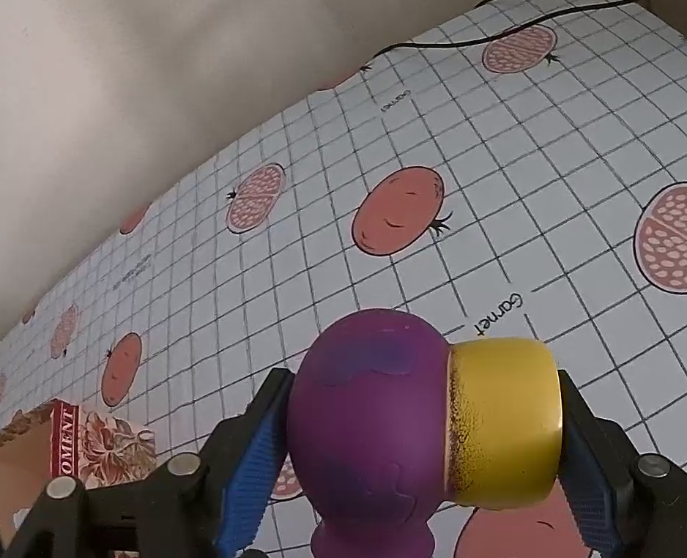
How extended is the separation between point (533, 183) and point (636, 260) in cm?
8.1

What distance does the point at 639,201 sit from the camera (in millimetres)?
206

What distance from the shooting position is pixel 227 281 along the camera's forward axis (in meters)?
0.348

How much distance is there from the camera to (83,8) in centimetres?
33.9

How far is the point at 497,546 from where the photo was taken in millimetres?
170

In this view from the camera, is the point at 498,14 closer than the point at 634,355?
No

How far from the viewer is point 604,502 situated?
6.1 centimetres

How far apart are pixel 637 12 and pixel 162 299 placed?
19.14 inches

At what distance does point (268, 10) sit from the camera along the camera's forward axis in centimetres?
39.0

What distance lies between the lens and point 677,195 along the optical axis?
0.194 metres

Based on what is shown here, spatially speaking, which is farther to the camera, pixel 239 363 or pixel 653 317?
pixel 239 363

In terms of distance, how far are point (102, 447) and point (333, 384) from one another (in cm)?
25.1

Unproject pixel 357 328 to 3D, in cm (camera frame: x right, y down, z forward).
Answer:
(0.3, 1.1, 10.2)

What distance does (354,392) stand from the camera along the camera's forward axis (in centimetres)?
8.9

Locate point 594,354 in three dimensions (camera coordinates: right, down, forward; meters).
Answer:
(0.117, 0.038, 0.187)

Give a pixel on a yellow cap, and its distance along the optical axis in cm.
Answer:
(508,424), 8.5 cm

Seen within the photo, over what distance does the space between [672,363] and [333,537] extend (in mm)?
169

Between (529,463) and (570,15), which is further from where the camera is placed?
(570,15)
